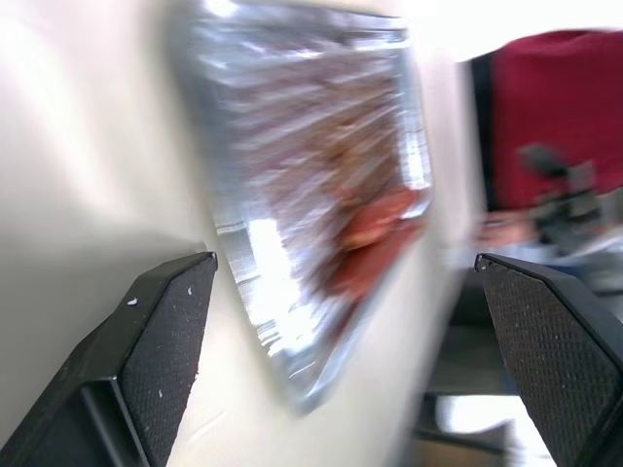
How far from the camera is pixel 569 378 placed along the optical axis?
6.5cm

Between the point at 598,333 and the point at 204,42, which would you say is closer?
the point at 598,333

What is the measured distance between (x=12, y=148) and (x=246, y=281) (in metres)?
0.07

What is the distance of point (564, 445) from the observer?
2.58 inches

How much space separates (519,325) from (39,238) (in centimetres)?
9.8

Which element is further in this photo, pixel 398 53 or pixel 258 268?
pixel 398 53

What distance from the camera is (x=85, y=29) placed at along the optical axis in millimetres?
79

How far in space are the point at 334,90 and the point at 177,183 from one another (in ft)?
0.33

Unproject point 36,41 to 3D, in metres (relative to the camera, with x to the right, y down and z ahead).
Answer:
(-0.052, -0.036, 0.071)

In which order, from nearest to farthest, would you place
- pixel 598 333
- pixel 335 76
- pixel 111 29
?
pixel 598 333, pixel 111 29, pixel 335 76

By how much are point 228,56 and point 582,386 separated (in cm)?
11.2

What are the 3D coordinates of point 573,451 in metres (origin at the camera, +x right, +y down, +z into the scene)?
(0.044, 0.037, 0.064)

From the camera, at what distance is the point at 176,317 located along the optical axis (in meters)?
0.07

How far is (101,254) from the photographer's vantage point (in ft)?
0.27

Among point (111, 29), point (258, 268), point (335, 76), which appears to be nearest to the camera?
point (111, 29)

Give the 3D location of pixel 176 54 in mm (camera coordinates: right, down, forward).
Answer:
(-34, -46, 96)

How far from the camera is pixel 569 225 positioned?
35.4cm

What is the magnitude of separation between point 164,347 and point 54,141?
46mm

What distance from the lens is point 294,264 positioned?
0.448ft

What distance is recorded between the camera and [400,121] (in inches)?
10.26

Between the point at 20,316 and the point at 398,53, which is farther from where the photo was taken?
the point at 398,53

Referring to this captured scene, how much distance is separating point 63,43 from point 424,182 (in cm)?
27.6

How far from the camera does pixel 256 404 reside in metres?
0.12
